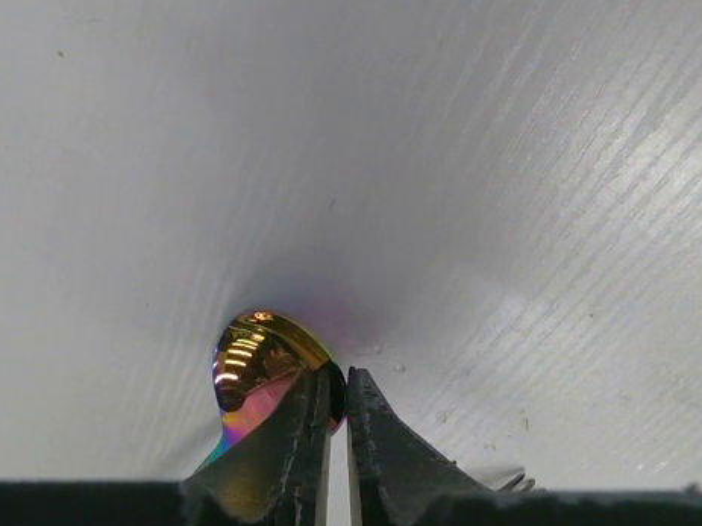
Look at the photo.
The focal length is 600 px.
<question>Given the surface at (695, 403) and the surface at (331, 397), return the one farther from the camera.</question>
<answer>the surface at (695, 403)</answer>
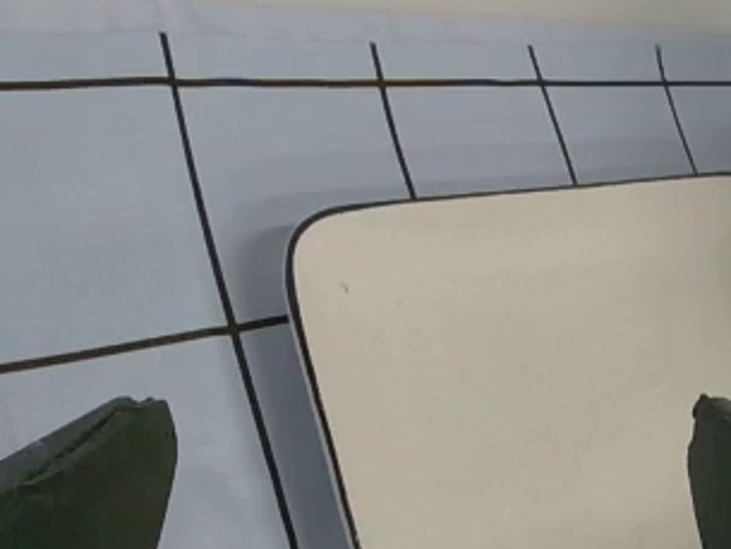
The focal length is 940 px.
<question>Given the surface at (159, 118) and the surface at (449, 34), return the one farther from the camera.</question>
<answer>the surface at (449, 34)</answer>
